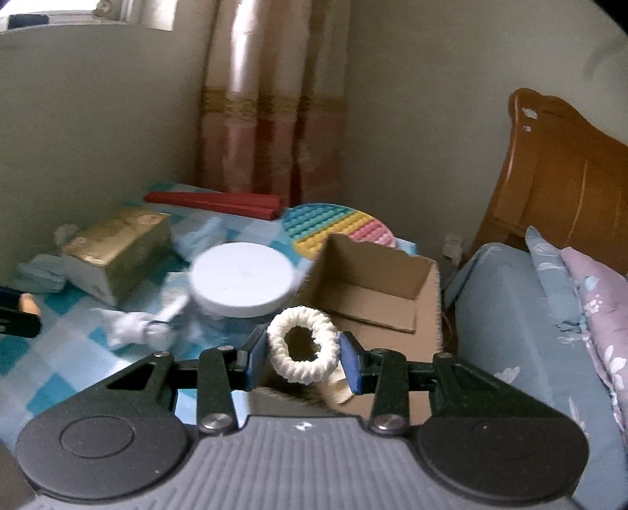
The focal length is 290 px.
The real width of the white lid at x=234, y=278 is roughly 9.2 centimetres.
From the viewpoint of this photo, the white lid at x=234, y=278 is 25.4 centimetres away.
The distance from the camera to the box at x=121, y=250 is 27.6 centimetres.
